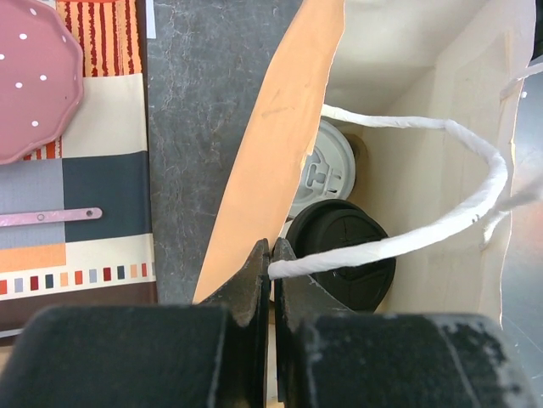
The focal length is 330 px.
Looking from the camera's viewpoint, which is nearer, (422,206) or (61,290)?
(422,206)

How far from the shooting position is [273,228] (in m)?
0.150

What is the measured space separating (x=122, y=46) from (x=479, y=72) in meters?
0.371

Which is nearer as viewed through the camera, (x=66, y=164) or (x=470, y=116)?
(x=470, y=116)

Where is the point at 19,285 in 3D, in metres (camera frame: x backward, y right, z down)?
(-0.338, -0.264, 0.082)

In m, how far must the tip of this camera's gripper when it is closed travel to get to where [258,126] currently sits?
0.068

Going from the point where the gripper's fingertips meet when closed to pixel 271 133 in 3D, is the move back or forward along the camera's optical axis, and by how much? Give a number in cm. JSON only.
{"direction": "forward", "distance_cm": 2.0}

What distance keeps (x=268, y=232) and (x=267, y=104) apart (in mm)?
72

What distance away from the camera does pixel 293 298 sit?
8.3 centimetres

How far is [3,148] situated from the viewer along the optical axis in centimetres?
34.1

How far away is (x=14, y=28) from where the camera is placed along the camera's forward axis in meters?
0.357

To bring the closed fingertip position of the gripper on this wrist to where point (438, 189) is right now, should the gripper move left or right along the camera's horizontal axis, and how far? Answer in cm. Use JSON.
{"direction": "right", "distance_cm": 10.1}

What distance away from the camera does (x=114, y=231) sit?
361 millimetres

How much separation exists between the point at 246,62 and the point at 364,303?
12.77 inches

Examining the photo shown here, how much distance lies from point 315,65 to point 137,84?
29.6 cm

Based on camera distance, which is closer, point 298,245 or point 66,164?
point 298,245

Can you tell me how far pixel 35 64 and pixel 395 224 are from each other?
40.3 centimetres

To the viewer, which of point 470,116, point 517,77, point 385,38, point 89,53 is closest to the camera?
point 517,77

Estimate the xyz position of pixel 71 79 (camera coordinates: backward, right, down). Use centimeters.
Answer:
(-36.2, -22.5, -13.8)

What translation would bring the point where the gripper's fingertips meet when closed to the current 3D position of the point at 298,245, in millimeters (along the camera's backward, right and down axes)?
(-68, 16, 7)

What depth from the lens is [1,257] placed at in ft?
1.106

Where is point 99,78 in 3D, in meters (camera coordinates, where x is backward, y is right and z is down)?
(-0.376, -0.201, -0.144)

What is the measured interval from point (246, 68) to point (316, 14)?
0.883ft

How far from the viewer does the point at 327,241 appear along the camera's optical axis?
8.58 inches

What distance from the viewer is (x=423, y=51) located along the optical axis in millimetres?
222

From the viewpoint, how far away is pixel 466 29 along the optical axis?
0.658 feet

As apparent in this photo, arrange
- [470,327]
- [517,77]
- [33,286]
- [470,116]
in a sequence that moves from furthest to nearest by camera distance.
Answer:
[33,286]
[470,116]
[517,77]
[470,327]
